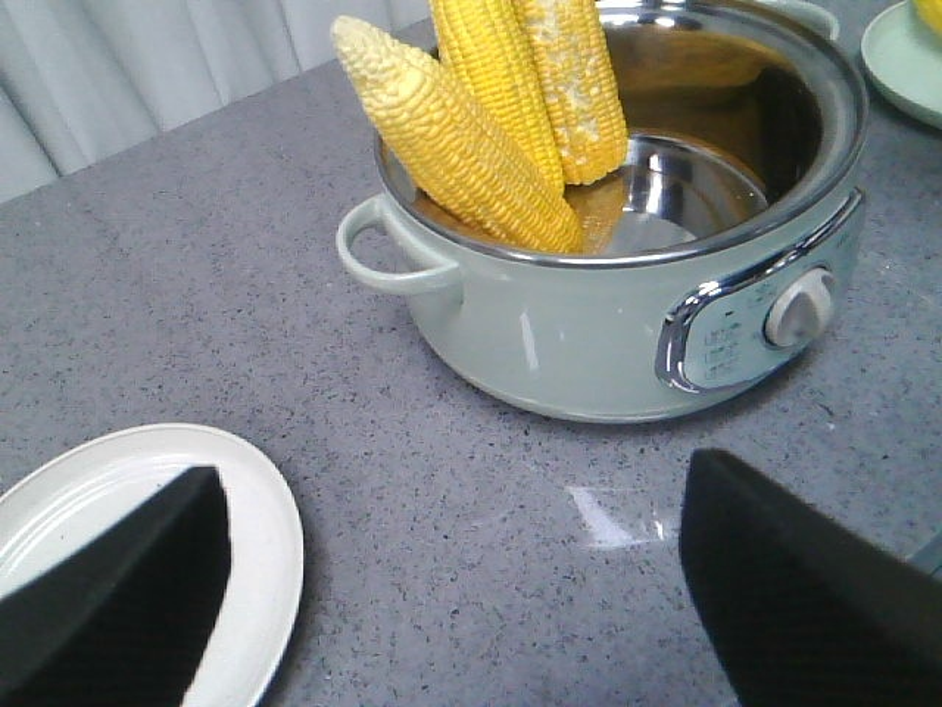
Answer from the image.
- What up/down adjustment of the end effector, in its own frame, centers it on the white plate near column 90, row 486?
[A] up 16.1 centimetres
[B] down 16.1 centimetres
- [B] down 16.1 centimetres
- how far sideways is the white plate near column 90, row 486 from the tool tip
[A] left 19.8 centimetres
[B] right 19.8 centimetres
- [A] left 19.8 centimetres
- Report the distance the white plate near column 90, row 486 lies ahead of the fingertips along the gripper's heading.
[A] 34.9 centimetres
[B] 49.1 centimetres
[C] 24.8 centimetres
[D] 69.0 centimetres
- [C] 24.8 centimetres
